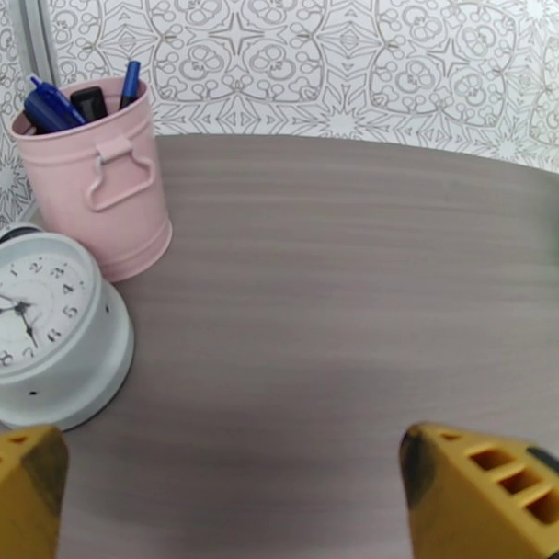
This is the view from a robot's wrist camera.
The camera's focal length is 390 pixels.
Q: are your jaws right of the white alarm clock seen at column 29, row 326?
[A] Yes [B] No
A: A
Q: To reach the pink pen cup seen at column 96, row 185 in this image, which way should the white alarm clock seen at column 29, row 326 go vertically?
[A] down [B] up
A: B
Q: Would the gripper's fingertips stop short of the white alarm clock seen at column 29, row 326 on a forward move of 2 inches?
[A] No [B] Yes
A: B
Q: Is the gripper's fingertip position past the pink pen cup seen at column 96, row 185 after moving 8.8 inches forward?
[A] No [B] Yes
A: B
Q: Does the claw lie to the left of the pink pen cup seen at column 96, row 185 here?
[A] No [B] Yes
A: A
